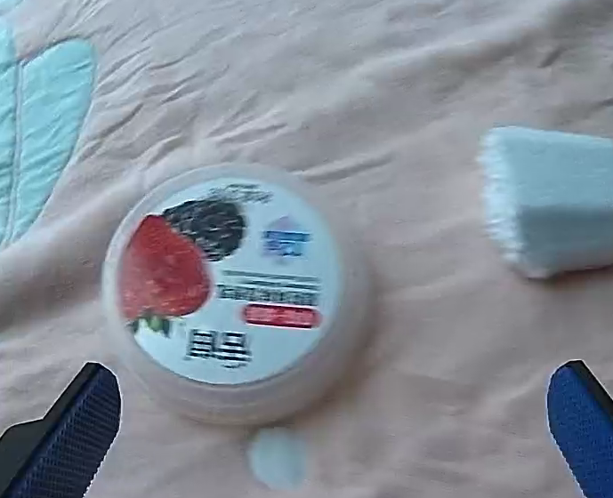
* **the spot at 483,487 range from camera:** 0.16 meters.
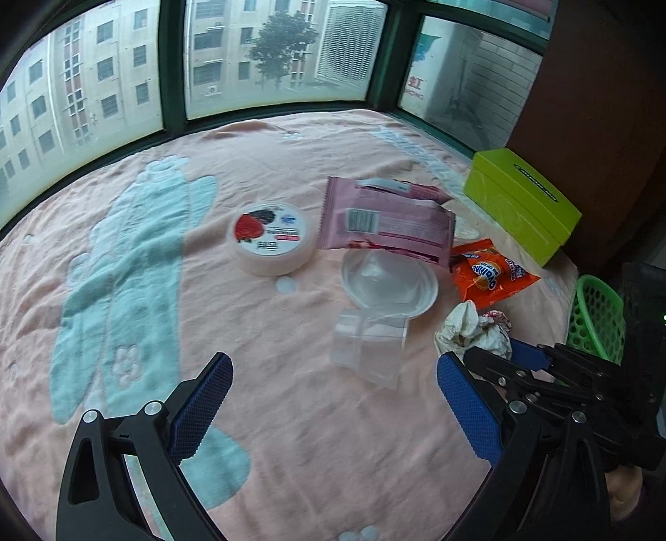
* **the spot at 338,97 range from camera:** 0.63 meters.
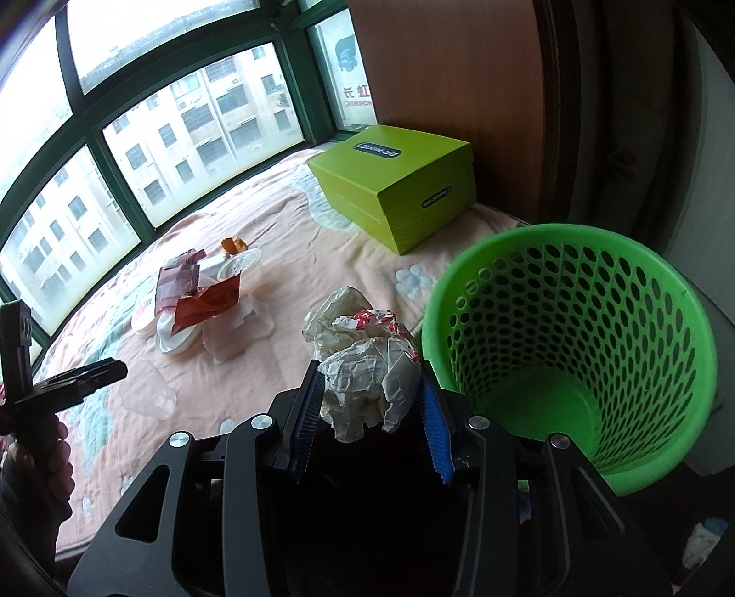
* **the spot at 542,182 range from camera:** 0.26 meters.
